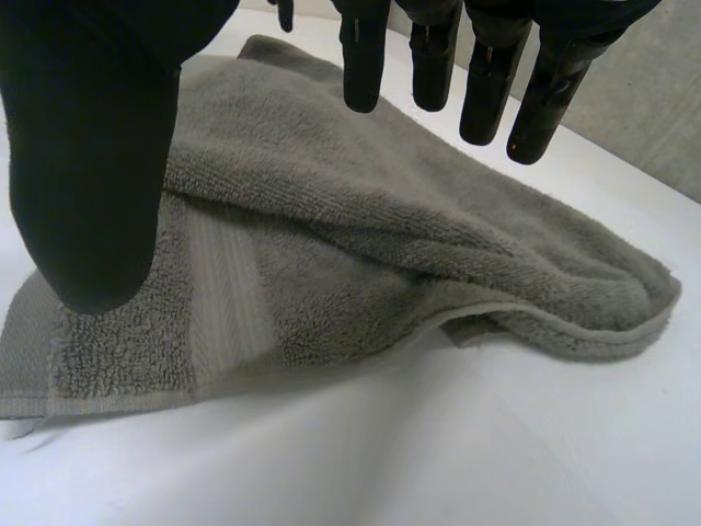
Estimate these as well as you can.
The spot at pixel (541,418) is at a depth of 0.215 metres.
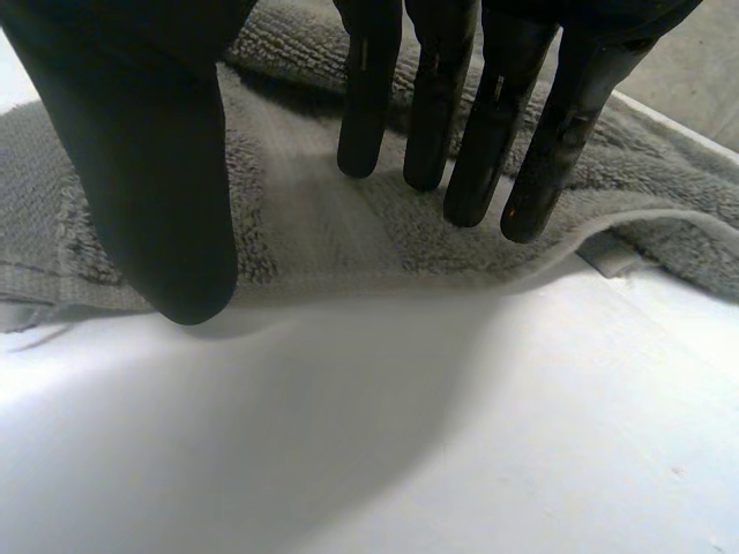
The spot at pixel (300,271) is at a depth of 0.126 metres.
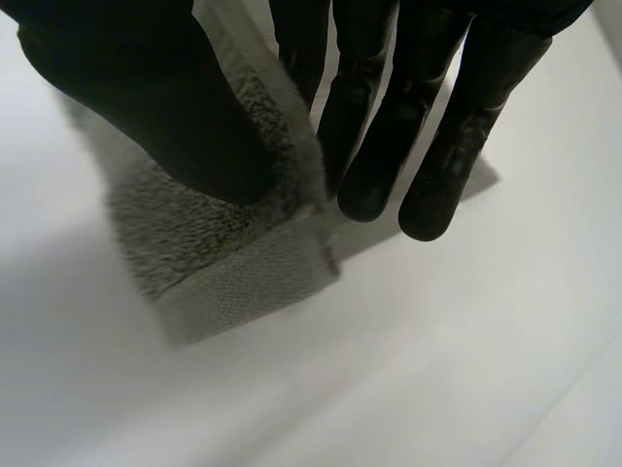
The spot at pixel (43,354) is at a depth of 0.222 metres.
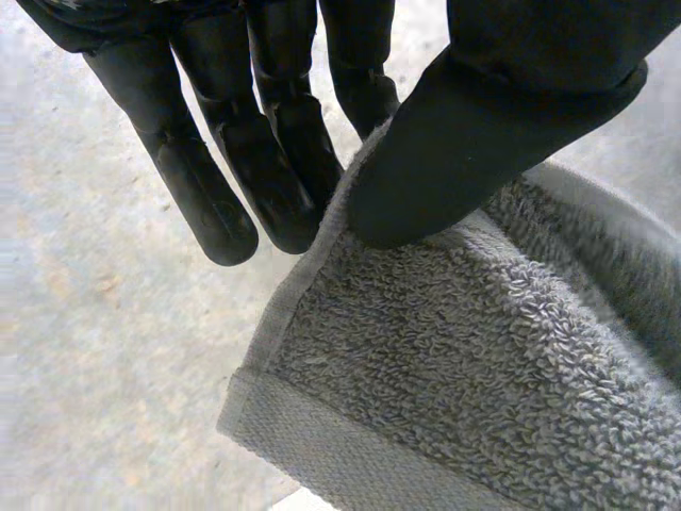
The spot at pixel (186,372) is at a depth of 0.623 metres.
